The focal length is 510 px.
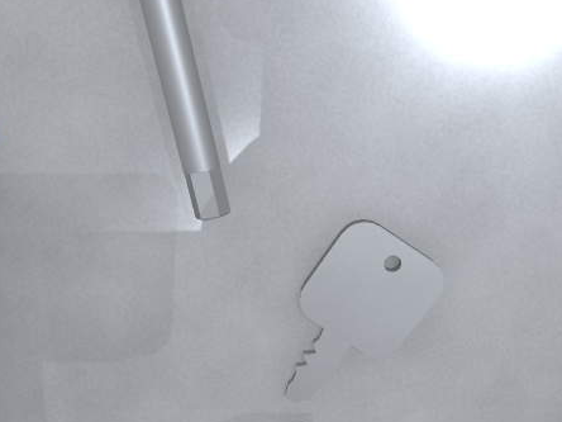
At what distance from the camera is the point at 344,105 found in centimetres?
11.2

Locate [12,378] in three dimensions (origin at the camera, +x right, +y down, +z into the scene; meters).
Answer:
(-0.067, 0.042, 0.128)

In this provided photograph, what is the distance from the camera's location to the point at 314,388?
0.405ft

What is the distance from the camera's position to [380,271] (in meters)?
0.116

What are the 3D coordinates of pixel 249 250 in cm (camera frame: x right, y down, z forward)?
(-0.7, 0.9, 11.9)

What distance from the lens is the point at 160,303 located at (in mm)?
123

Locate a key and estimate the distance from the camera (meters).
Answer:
(362, 300), 0.118 meters

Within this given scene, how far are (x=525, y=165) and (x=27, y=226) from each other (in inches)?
4.48

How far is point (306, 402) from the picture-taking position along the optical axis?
12.7cm

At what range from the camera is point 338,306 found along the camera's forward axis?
118 mm

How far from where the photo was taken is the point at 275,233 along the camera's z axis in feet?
0.387

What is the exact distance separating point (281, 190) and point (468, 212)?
0.043 m

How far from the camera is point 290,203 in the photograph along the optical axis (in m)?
0.116
